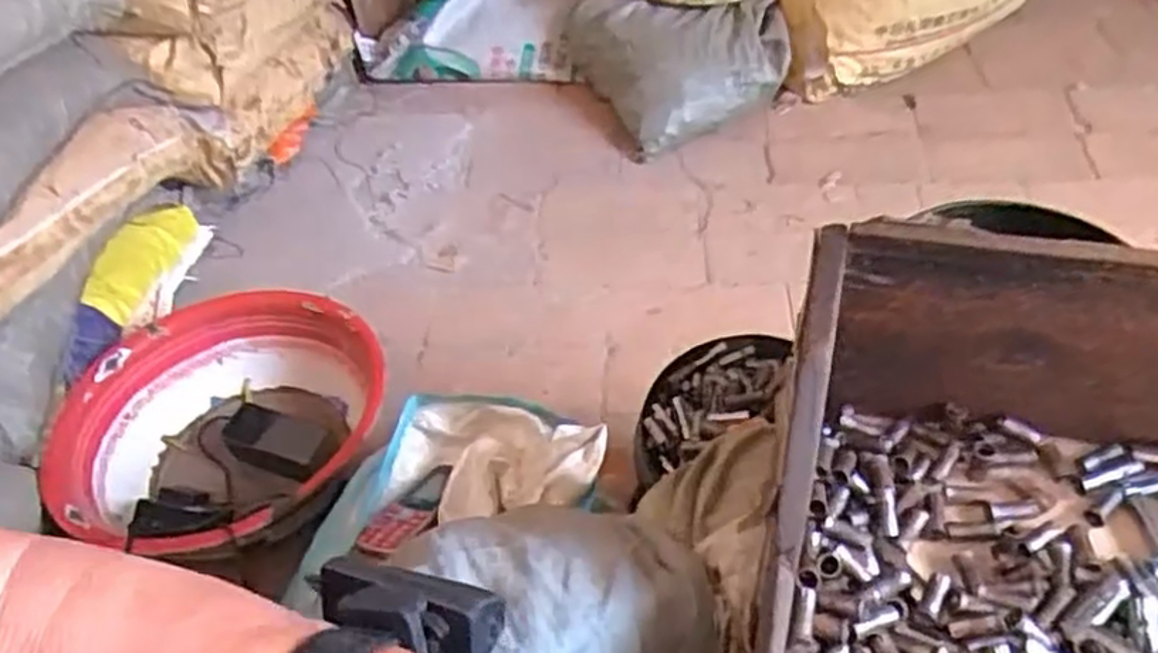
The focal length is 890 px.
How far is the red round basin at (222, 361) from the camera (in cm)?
102.7
